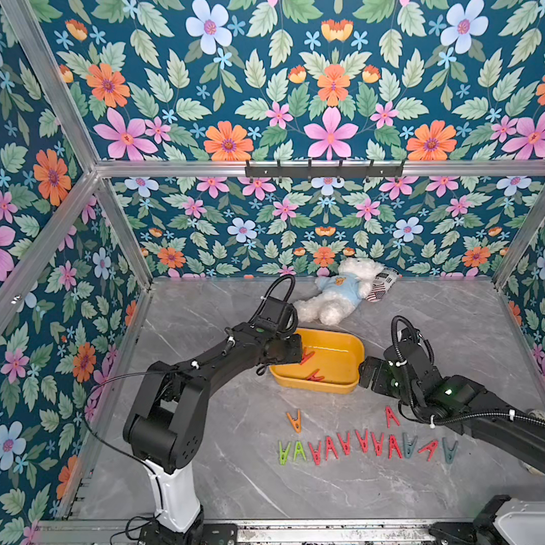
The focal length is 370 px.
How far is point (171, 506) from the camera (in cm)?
58.6
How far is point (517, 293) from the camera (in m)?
1.18
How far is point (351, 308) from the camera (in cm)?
107.1
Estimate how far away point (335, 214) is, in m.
1.08
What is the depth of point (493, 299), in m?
1.18
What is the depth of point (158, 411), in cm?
51.6
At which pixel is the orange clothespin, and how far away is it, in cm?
(295, 421), 90.9 cm
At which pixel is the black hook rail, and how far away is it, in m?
(280, 172), 0.941 m
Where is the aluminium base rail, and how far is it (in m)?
(298, 542), 0.767 m
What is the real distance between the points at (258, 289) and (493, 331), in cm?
72.6
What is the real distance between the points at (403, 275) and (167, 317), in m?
0.78
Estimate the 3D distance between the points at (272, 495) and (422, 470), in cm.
34.8
